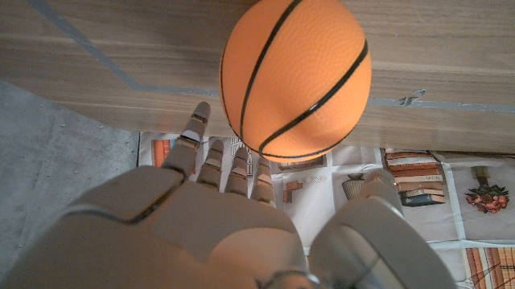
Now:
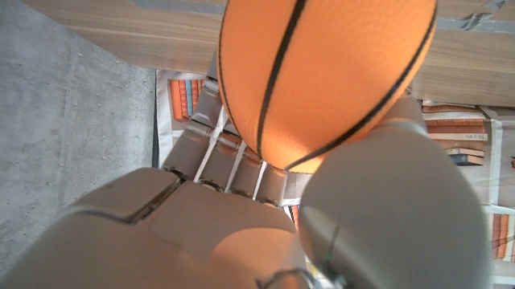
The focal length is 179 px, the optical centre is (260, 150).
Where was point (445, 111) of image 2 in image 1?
[404, 157]
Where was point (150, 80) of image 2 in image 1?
[132, 141]
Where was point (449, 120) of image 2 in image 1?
[409, 164]
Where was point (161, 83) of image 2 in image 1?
[144, 143]
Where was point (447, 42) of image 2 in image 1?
[392, 112]
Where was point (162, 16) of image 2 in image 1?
[154, 95]
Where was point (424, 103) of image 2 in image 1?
[387, 150]
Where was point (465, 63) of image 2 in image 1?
[410, 124]
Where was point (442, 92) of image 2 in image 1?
[399, 143]
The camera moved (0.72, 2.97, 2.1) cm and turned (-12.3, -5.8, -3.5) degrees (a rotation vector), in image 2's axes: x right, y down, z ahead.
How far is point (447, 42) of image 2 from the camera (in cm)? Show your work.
Same point in image 1: (392, 112)
Lens distortion: small, but non-square pixels can throw off triangulation
Estimated depth ≈ 24.5 cm
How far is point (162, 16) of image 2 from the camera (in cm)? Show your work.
Same point in image 1: (154, 95)
Lens distortion: small, but non-square pixels can throw off triangulation
Estimated depth ≈ 27.7 cm
